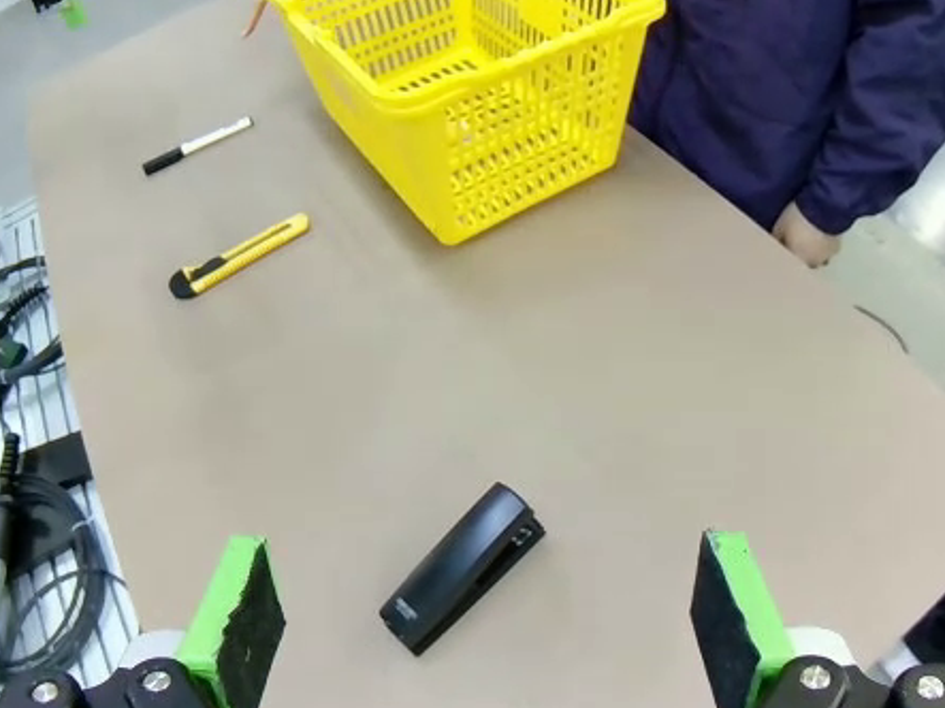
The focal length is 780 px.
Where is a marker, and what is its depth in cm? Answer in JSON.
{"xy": [169, 158], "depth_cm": 81.9}
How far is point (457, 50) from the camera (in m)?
0.865
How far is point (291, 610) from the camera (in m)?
0.484
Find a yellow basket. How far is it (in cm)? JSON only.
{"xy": [468, 45], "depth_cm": 86.3}
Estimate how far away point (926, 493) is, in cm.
47.4
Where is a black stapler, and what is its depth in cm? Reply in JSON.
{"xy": [502, 527], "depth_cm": 45.5}
